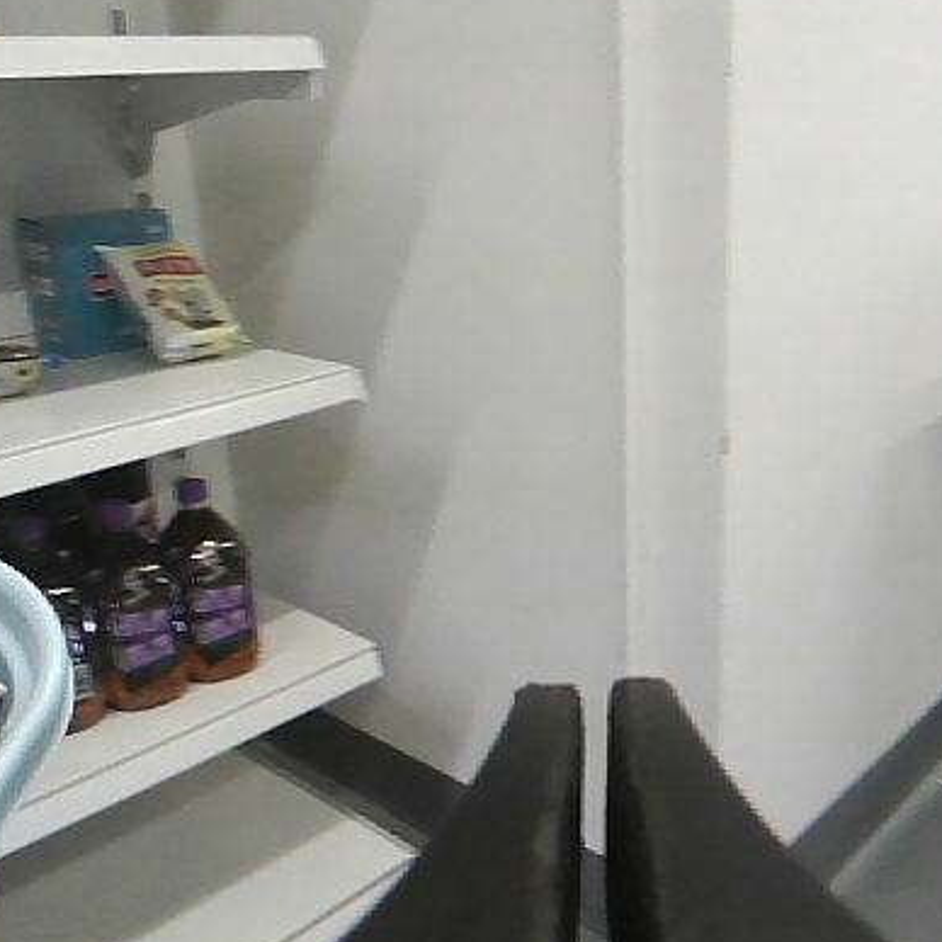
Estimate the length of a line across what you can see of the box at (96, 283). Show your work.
Real size ≈ 14.5 cm
Opposite edges: (91, 215), (103, 353)
Apparent size = √((103 − 91)² + (353 − 215)²) = 139 px
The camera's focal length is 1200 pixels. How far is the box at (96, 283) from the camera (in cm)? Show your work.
Distance = focal length × real size ÷ apparent size = 1200 × 14.5 ÷ 139 = 125.2 cm
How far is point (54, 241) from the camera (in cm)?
122.4
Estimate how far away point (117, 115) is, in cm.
128.4
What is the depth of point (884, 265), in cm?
136.4
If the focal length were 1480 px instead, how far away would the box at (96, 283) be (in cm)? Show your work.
Distance = focal length × real size ÷ apparent size = 1480 × 14.5 ÷ 139 = 154.4 cm
